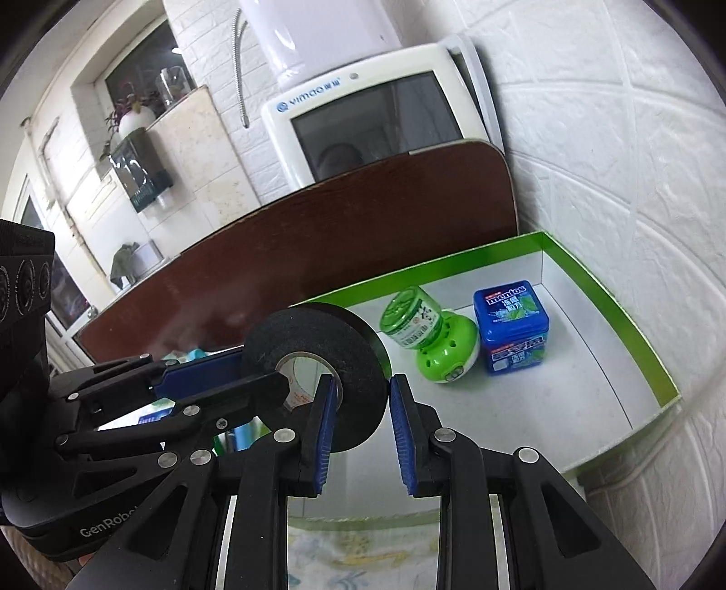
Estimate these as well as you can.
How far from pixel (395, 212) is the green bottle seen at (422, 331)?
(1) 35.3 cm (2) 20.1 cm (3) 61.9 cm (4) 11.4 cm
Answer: 4
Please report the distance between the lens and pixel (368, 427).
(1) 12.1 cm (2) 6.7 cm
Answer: 1
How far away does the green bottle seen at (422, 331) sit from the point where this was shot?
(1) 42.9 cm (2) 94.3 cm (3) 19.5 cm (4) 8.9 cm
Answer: 3
